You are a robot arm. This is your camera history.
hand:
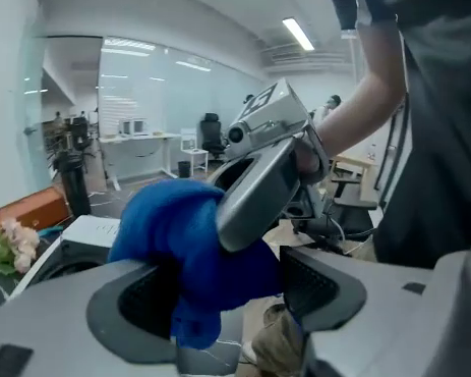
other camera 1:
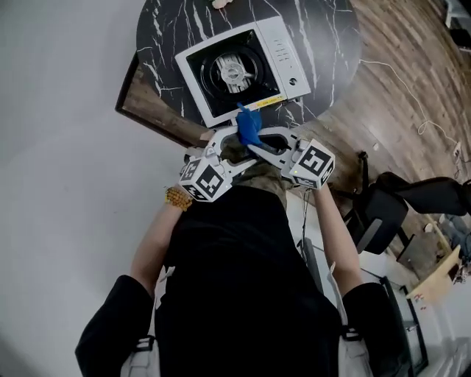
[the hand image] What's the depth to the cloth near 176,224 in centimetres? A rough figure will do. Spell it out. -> seven centimetres
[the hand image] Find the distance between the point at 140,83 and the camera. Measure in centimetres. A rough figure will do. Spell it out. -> one hundred ninety centimetres
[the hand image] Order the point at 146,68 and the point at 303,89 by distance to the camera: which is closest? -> the point at 146,68
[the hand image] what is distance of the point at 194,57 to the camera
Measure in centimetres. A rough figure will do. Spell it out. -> two hundred twenty-seven centimetres
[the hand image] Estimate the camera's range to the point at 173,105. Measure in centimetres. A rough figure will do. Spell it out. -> two hundred forty-six centimetres
